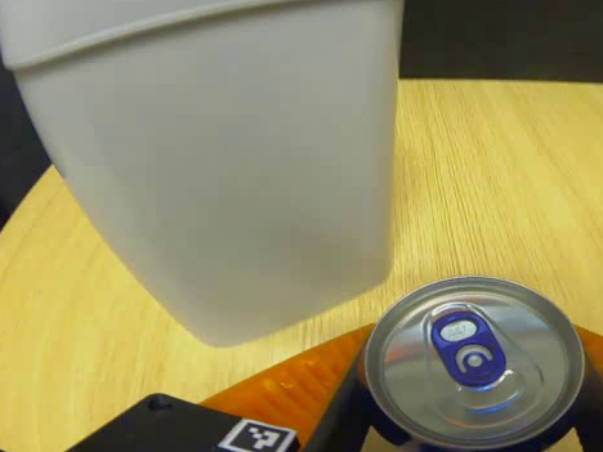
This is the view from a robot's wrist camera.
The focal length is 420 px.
The grey desktop bin near (220, 117) appears at a camera distance of 18.9cm.
The surface at (414, 150) is farther from the camera than the pop can near (474, 368) by 36.9cm.
Of the surface at (412, 180) and the surface at (510, 339), the one sitting further away is the surface at (412, 180).
The actual distance between the grey desktop bin near (220, 117) and the pop can near (474, 368) is close to 15.8cm.
